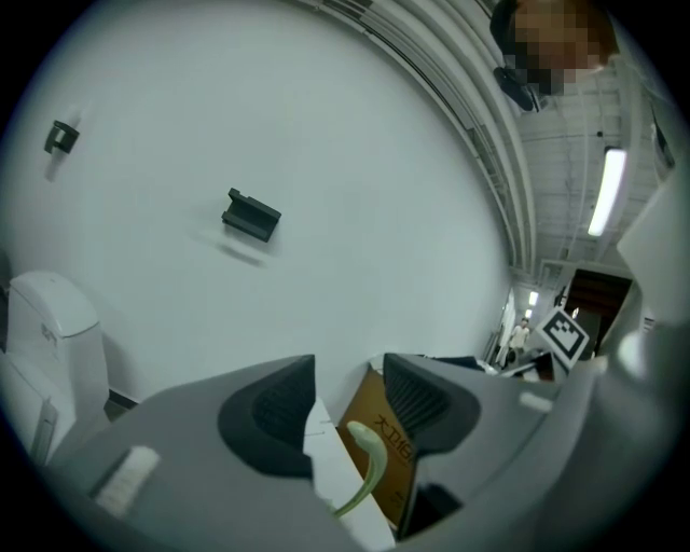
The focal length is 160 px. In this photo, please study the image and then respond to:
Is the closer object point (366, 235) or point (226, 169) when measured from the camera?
point (226, 169)

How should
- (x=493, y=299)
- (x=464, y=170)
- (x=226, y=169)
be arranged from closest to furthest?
(x=226, y=169)
(x=464, y=170)
(x=493, y=299)

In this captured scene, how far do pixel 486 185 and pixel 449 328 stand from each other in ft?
5.737

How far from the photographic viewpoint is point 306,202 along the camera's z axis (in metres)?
0.590

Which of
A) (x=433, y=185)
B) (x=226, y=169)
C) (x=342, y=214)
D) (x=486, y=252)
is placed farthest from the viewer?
(x=486, y=252)

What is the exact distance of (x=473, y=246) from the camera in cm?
134.6

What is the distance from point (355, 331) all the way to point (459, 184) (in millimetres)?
1446

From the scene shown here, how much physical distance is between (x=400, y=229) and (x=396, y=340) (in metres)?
0.670

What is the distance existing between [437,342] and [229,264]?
153.1 centimetres

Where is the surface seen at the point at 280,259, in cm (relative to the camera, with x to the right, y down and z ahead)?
(-25.5, -6.4, 58.1)

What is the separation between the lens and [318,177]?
0.592 meters

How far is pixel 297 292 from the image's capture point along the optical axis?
2.063 feet

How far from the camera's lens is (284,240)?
0.576 metres

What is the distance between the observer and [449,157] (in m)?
1.011

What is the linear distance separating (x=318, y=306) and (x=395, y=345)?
59.7 cm

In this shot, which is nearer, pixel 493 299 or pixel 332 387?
pixel 332 387

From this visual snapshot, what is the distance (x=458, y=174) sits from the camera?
1.100 meters

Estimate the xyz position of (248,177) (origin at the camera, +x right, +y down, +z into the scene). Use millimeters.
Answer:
(-358, -355, 473)

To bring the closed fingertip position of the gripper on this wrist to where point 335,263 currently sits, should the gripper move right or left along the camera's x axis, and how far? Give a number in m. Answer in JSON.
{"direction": "left", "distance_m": 0.062}

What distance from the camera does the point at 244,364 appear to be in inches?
21.94

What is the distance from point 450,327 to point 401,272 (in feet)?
3.019

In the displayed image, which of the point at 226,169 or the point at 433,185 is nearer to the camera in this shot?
the point at 226,169

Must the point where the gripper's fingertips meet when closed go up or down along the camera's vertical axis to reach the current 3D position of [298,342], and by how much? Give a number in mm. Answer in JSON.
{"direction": "down", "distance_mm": 235}

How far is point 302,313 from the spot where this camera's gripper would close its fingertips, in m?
0.585

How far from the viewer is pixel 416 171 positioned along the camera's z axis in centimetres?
84.5

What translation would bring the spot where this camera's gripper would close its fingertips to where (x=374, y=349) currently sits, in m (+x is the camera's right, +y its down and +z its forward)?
(0.144, 0.373, 0.772)

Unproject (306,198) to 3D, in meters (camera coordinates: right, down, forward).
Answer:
(-0.163, -0.303, 0.587)
